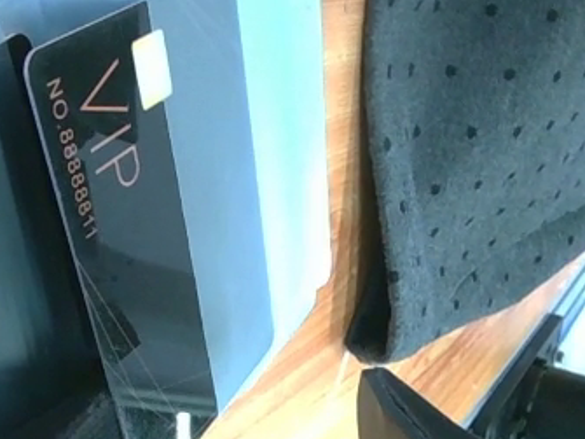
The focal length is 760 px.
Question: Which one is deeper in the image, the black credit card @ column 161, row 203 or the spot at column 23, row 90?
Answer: the black credit card @ column 161, row 203

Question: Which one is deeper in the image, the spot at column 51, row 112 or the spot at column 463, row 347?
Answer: the spot at column 463, row 347

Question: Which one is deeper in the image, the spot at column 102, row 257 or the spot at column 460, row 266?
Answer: the spot at column 460, row 266

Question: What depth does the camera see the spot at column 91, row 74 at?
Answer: ~4.3 inches

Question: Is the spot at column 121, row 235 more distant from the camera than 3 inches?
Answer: yes

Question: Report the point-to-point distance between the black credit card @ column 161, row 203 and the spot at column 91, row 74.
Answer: ~1.1 inches

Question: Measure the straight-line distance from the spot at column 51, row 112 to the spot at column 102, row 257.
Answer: ~1.0 inches

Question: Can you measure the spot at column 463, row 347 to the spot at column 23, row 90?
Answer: ~13.0 inches

